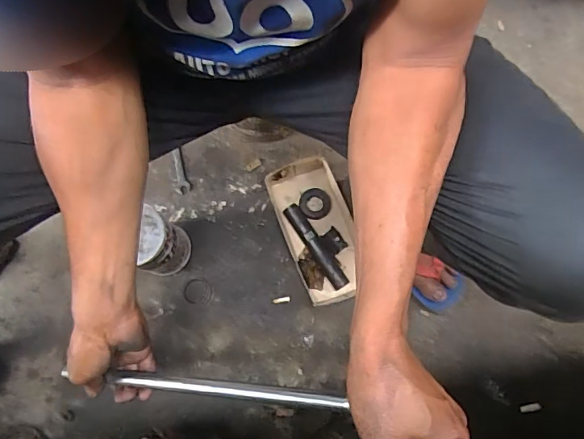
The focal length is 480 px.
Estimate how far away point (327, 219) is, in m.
0.76
